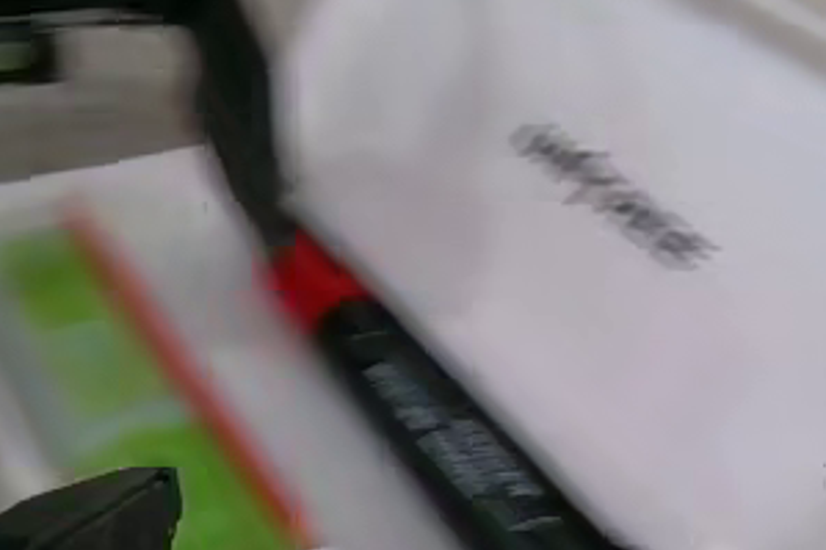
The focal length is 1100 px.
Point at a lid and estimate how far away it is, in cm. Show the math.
Position in the image: (738, 269)
Opposite edges: (552, 463), (812, 17)
Apparent span = √((812 - 552)² + (463 - 17)²) = 516 px
Real span ≈ 9.5 cm
Distance from the camera = focal length × real span / apparent span = 1100 × 9.5 / 516 = 20.3 cm
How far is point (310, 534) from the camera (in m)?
0.21
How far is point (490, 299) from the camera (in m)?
0.23
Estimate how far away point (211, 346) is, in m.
0.24
